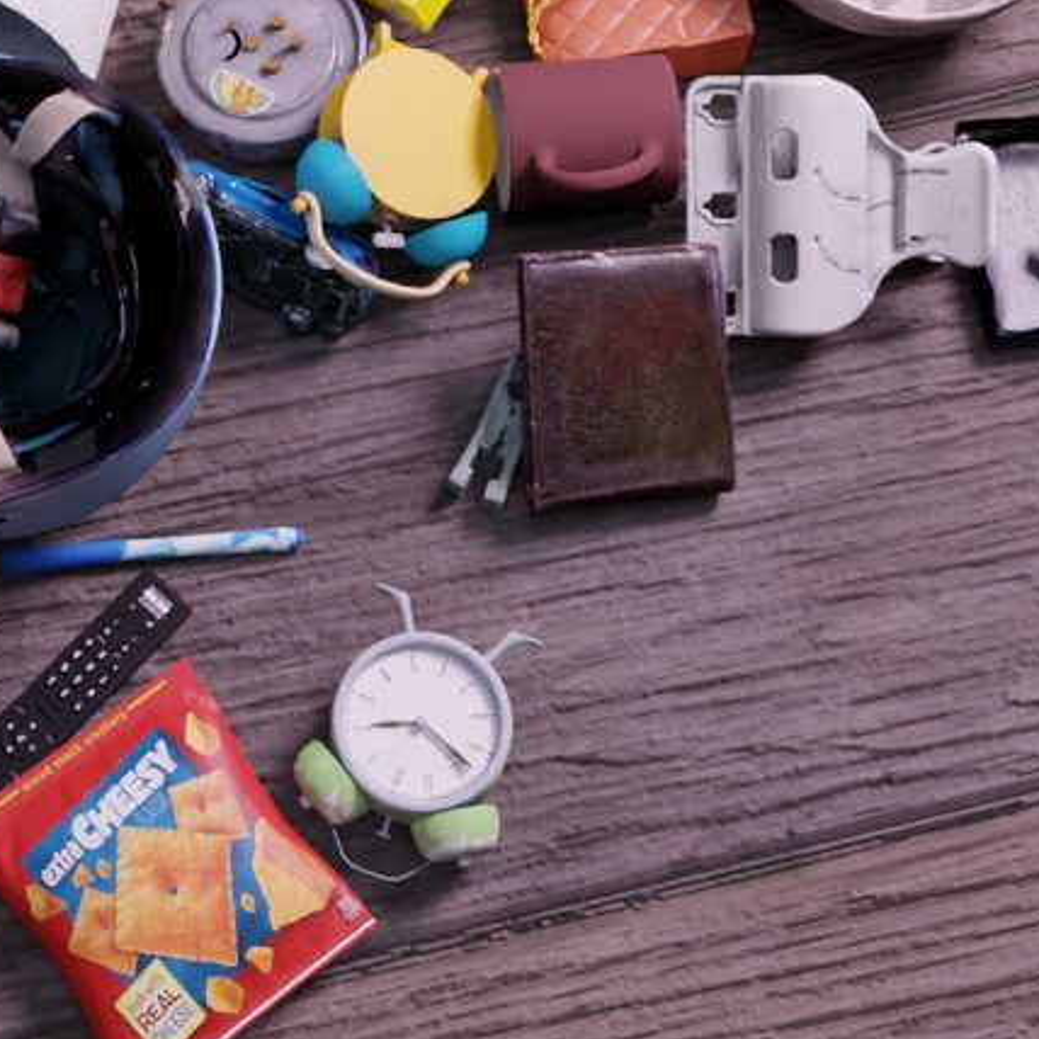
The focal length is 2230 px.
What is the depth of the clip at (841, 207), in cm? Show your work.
Edge pixels: (686, 207), (995, 207)
Real size across the view ≈ 14.7 cm
Size in the image = 995 − 686 = 309 px
Depth = focal length × real size / size in the image = 2230 × 14.7 / 309 = 106.1 cm
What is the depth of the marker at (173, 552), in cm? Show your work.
Edge pixels: (1, 561), (306, 536)
Real size across the view ≈ 14.3 cm
Size in the image = √((306 − 1)² + (561 − 536)²) = 306 px
Depth = focal length × real size / size in the image = 2230 × 14.3 / 306 = 104.2 cm
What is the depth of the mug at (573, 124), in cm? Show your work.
Edge pixels: (496, 131), (684, 132)
Real size across the view ≈ 9.1 cm
Size in the image = √((684 − 496)² + (132 − 131)²) = 188 px
Depth = focal length × real size / size in the image = 2230 × 9.1 / 188 = 107.9 cm
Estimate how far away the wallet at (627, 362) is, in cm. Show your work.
Edge pixels: (627, 248), (627, 499)
Real size across the view ≈ 11.7 cm
Size in the image = 499 − 248 = 251 px
Depth = focal length × real size / size in the image = 2230 × 11.7 / 251 = 103.9 cm
